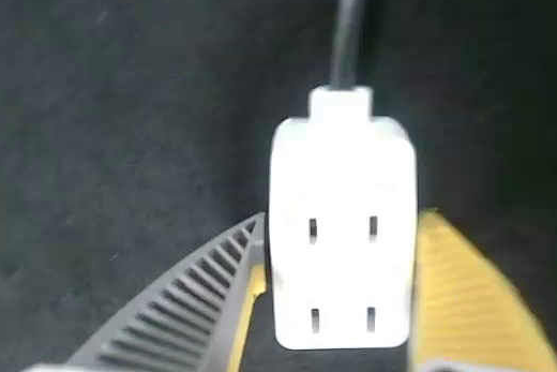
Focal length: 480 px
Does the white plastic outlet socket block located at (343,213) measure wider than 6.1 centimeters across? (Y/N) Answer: N.
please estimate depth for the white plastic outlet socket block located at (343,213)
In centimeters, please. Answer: I'd estimate 9.8 centimeters.
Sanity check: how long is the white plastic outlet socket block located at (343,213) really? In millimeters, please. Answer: About 57 millimeters, I think.
